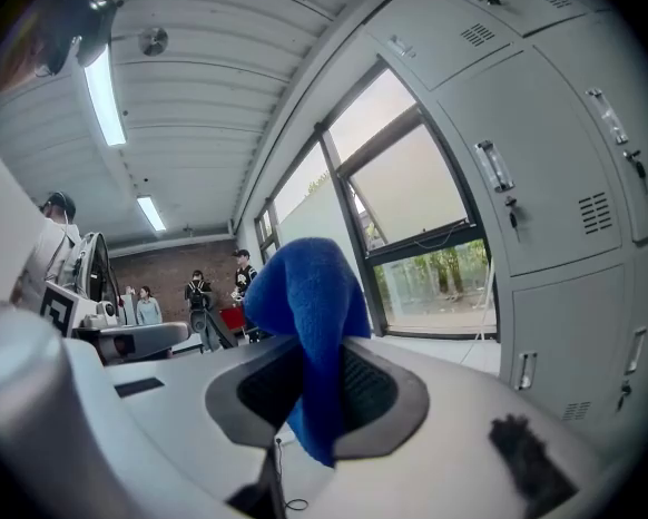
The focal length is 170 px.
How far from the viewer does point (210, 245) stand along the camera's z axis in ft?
12.391

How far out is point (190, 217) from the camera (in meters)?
3.023

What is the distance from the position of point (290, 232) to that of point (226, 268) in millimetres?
2497

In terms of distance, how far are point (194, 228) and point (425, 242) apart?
459.0cm

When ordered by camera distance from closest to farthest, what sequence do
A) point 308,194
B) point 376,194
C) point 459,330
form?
1. point 459,330
2. point 376,194
3. point 308,194

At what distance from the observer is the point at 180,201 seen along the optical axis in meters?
2.392

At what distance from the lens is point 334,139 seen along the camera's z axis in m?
1.518

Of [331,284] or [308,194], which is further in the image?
[308,194]

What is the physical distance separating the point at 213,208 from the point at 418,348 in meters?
3.986

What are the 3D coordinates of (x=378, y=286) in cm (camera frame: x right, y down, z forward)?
(47.3, 24.2, 143.4)

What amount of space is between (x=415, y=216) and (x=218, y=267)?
4.291 m

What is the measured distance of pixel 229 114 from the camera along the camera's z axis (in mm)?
1332

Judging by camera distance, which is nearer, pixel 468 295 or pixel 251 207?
pixel 468 295

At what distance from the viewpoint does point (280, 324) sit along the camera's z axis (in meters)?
0.105

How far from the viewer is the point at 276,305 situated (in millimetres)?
104

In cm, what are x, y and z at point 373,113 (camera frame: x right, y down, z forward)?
(42.3, -123.3, 110.5)

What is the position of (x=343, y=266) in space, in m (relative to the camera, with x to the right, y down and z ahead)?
(0.012, 0.005, 0.105)

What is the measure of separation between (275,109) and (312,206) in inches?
48.19

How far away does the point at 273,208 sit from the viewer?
112.83 inches

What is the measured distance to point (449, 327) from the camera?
3.296 feet

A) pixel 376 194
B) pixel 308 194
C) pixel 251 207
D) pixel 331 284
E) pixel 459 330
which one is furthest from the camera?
pixel 251 207

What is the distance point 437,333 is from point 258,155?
271.2 cm
